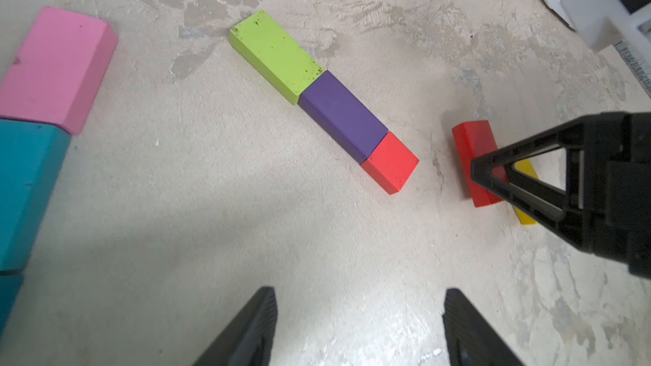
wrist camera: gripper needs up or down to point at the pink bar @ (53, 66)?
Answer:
Up.
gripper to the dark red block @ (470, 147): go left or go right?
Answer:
Right.
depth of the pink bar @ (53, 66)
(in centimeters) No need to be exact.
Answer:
14 cm.
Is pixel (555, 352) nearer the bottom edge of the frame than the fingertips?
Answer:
Yes.
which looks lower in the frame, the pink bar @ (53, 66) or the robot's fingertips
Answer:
The robot's fingertips.
